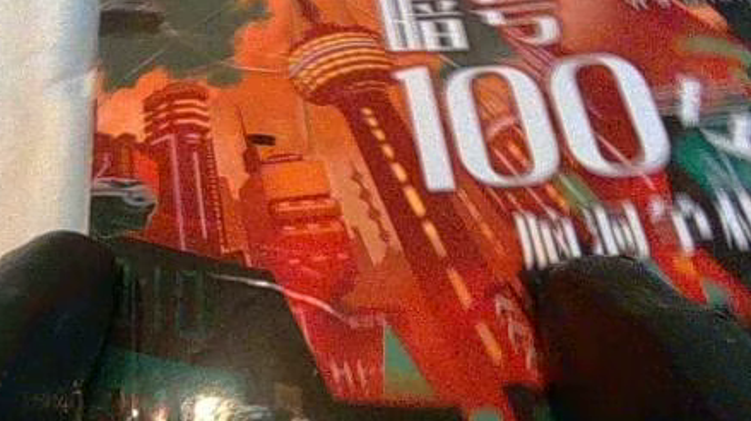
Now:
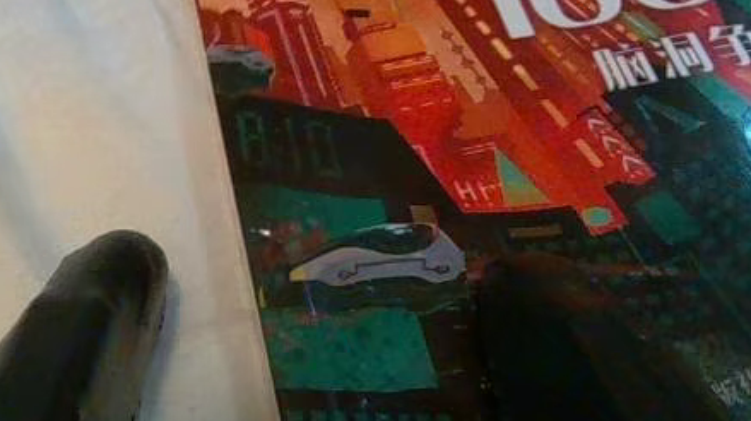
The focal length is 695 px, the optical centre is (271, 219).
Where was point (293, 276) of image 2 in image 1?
moved
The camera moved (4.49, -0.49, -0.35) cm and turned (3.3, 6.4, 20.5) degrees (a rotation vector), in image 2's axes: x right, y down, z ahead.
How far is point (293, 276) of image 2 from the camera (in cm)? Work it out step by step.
Match in image 1: it moved, so can't triangulate
Depth by eye ≈ 10.7 cm
